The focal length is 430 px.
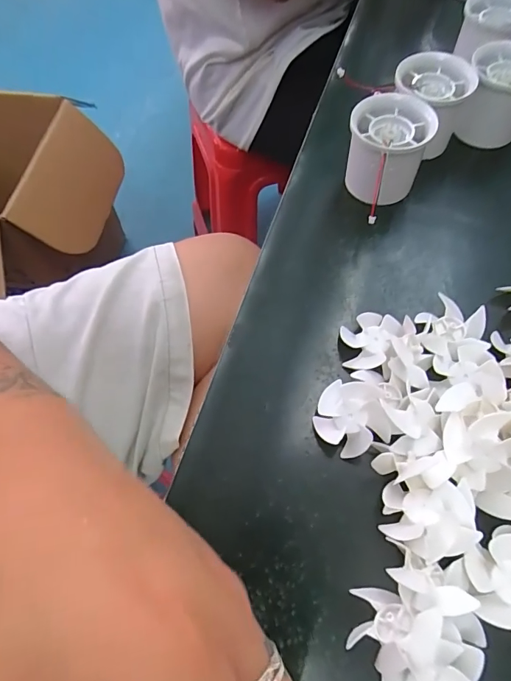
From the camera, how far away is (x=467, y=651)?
0.187m

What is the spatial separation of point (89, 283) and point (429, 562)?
352 mm

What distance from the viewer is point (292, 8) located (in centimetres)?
57.9

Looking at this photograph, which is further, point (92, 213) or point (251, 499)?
point (92, 213)

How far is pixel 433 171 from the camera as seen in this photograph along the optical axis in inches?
13.22

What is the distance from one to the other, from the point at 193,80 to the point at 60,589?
758 mm

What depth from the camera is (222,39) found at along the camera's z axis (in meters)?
0.609

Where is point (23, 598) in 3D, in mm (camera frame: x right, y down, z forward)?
(-59, 66, 110)

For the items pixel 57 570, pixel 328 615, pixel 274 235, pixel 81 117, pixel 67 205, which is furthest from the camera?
pixel 67 205

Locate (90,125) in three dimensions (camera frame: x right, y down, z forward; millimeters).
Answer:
(-405, -529, 1055)

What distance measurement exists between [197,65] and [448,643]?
75.5 centimetres

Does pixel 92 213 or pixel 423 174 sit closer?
pixel 423 174

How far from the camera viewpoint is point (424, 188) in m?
0.328

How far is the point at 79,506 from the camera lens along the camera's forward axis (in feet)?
0.418

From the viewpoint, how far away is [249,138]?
73.1 cm

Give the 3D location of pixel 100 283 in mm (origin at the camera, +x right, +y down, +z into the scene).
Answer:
(-145, -53, 401)

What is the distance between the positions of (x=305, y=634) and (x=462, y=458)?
0.114 m

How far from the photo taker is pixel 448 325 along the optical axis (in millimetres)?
264

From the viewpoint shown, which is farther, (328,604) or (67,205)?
(67,205)

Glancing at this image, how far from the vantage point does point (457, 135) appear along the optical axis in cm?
33.6

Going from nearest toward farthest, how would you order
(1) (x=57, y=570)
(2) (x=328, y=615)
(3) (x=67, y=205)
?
1. (1) (x=57, y=570)
2. (2) (x=328, y=615)
3. (3) (x=67, y=205)

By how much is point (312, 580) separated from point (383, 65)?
445 millimetres
